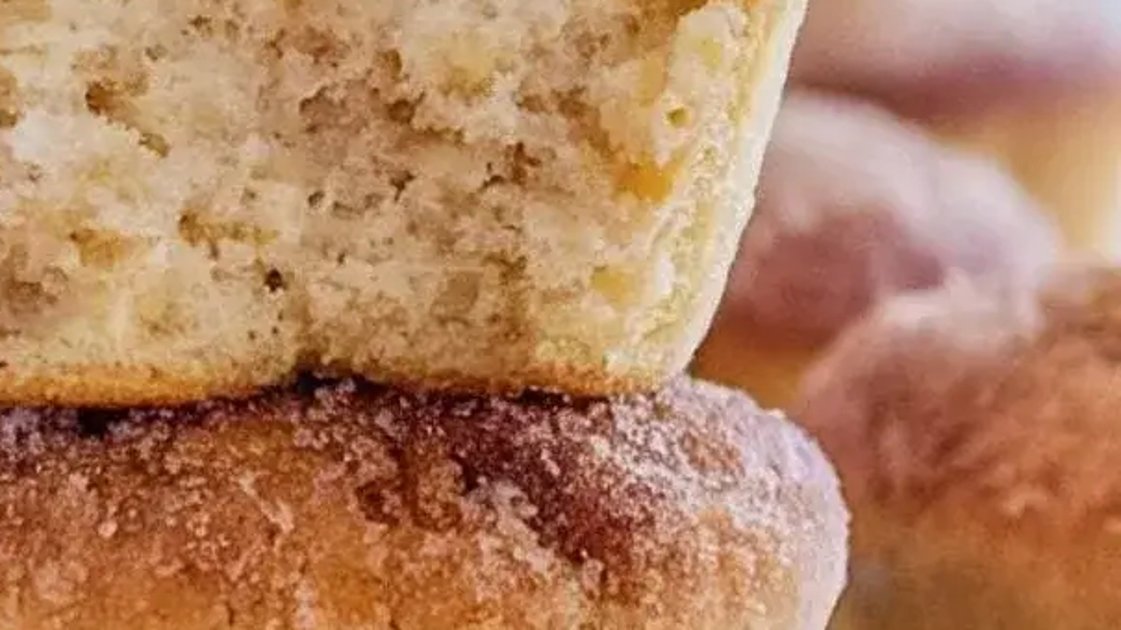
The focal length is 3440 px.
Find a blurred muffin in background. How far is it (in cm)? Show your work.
Pixel: (858, 236)
Endpoints: (697, 360), (982, 156)
Size in the image = √((982 − 697)² + (360 − 156)²) = 350 px
Physical size ≈ 3.1 cm
Distance from the camera = focal length × physical size / size in the image = 3440 × 3.1 / 350 = 30.5 cm
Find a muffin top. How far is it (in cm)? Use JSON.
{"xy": [291, 508], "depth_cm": 19.1}
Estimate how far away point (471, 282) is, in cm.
19.7
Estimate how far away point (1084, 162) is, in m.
0.355
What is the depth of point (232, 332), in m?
0.195
